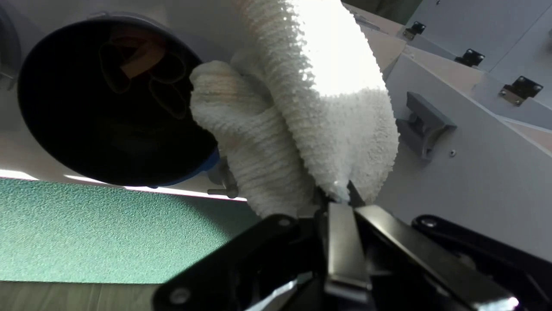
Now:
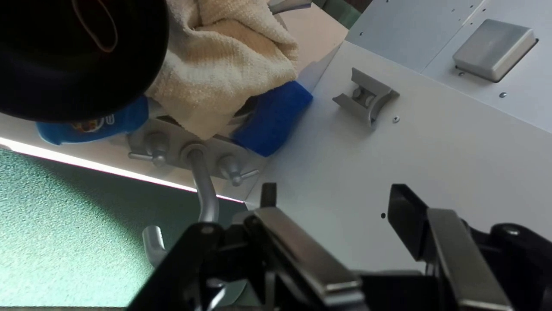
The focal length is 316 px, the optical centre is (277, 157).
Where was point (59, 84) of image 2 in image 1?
[149, 152]
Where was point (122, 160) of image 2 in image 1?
[204, 189]
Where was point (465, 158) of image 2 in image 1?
[520, 211]
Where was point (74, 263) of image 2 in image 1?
[182, 253]
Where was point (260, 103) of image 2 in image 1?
hidden
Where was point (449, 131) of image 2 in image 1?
[506, 177]
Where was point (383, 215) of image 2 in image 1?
hidden
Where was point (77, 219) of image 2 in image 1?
[179, 220]
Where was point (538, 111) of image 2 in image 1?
out of view
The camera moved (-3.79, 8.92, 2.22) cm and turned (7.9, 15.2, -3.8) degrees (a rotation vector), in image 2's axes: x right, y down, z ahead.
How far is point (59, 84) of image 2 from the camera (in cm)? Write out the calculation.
Match in image 1: (149, 152)
Lens distortion: small
With the camera's turn undone = (149, 152) rotated by (-7.9, -15.2, 3.8) degrees = (35, 186)
Shift in y = 186 - 84 = 102 px
Pixels from centre = 186 - 157 = 29 px
Depth = (focal length * move down - pixels from centre * move ahead) / shift = (316 * 8.92 - 29 * 2.22) / 102 = (2818.72 - 64.38) / 102 = 2754.34 / 102 = 27.0 cm
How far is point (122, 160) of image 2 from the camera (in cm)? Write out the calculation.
Match in image 1: (204, 189)
Lens distortion: small
With the camera's turn undone = (204, 189) rotated by (-7.9, -15.2, 3.8) degrees = (100, 231)
Shift in y = 231 - 160 = 71 px
Pixels from centre = 231 - 157 = 74 px
Depth = (focal length * move down - pixels from centre * move ahead) / shift = (316 * 8.92 - 74 * 2.22) / 71 = (2818.72 - 164.28) / 71 = 2654.44 / 71 = 37.4 cm
